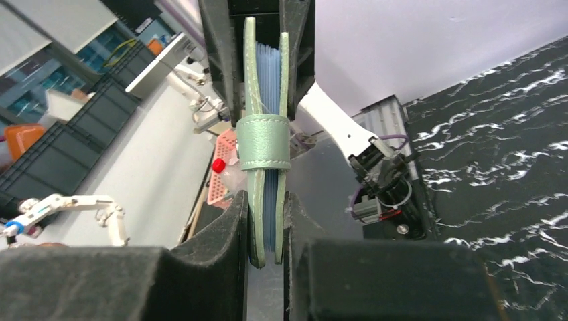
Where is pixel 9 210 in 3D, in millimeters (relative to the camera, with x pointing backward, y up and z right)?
(-1587, -262, -1521)

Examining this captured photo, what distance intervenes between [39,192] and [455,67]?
2.170 metres

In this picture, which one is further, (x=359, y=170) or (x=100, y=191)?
(x=100, y=191)

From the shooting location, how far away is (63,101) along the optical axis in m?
2.013

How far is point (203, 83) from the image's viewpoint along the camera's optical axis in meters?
1.322

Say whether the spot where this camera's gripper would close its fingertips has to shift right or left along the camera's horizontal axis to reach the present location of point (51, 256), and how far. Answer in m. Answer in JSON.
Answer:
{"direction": "left", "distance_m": 0.018}

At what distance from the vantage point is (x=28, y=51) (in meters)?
2.268

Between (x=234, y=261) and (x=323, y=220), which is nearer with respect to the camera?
(x=234, y=261)

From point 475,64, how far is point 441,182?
32.2cm

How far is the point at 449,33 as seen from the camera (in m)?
0.625

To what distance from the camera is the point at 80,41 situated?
8.596 ft

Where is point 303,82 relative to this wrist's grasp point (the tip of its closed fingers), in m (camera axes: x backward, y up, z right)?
(-0.073, 0.080, 0.023)

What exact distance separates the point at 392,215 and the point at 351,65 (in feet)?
1.245

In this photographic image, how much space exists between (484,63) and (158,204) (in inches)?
93.91

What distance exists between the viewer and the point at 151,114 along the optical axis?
2638 mm

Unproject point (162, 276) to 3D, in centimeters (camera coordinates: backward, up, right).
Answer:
(-3.7, -1.5, -1.6)

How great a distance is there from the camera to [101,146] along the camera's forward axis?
6.945ft

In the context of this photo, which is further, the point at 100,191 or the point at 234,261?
the point at 100,191

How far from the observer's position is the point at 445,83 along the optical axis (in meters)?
0.679

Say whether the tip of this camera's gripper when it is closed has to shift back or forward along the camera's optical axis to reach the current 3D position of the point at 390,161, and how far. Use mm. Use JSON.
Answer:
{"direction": "forward", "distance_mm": 321}

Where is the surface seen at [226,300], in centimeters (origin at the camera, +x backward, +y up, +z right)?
(-6.0, -2.8, -1.2)

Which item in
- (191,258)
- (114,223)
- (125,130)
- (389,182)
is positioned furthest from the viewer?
(125,130)

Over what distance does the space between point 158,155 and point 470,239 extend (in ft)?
8.339

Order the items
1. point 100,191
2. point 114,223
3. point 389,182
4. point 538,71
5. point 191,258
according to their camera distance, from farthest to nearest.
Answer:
point 100,191
point 114,223
point 538,71
point 389,182
point 191,258

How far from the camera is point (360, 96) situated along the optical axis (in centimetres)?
77.5

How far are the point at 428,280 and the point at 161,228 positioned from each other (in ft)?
8.544

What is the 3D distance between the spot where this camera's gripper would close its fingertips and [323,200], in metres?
0.558
